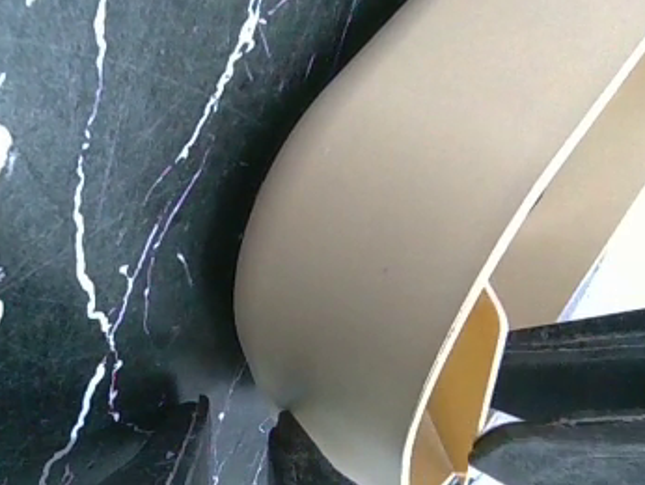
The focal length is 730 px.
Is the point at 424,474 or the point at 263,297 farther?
the point at 424,474

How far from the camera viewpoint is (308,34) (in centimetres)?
12.3

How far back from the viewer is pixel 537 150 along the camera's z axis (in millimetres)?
109

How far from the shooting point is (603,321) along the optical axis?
15.8 centimetres

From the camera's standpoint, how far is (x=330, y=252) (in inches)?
4.61

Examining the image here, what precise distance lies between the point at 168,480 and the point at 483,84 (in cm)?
7.5

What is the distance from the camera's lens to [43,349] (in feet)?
0.327

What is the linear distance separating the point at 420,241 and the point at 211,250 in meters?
0.037

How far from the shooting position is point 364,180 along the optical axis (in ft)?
0.383

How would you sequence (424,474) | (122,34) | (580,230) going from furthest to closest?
(580,230) > (424,474) > (122,34)

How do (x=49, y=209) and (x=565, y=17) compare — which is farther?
(x=565, y=17)

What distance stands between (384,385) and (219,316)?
1.50 inches

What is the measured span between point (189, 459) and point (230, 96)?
0.182 feet

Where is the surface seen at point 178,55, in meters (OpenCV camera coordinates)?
(-0.019, -0.025, 0.099)

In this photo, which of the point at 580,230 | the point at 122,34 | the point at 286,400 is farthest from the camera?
the point at 580,230

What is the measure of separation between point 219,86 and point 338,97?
26 millimetres

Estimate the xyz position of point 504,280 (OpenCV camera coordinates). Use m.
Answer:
(0.056, 0.012, 0.234)

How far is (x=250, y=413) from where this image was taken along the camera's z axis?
0.566 feet

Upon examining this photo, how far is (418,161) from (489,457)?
0.065 m

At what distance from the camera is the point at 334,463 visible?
0.444 ft

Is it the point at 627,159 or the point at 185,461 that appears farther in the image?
the point at 627,159

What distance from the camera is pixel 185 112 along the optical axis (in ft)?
0.343

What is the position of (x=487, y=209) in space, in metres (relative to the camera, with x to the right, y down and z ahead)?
(0.023, -0.004, 0.107)
